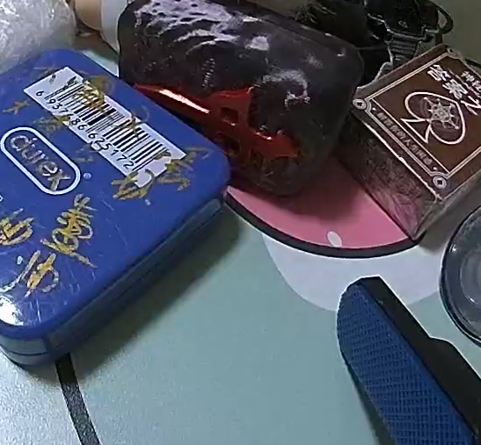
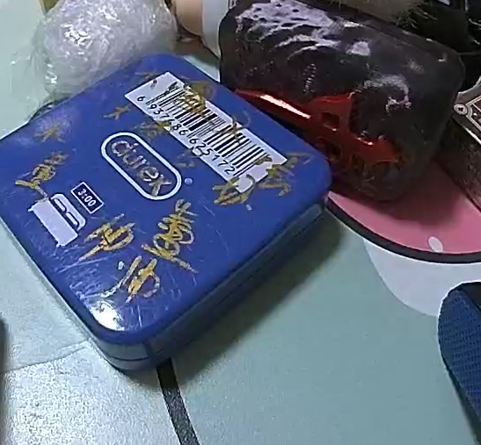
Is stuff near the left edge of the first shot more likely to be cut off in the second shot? no
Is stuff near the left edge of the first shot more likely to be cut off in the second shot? no
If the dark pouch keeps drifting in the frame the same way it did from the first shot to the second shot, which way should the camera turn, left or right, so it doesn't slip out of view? right
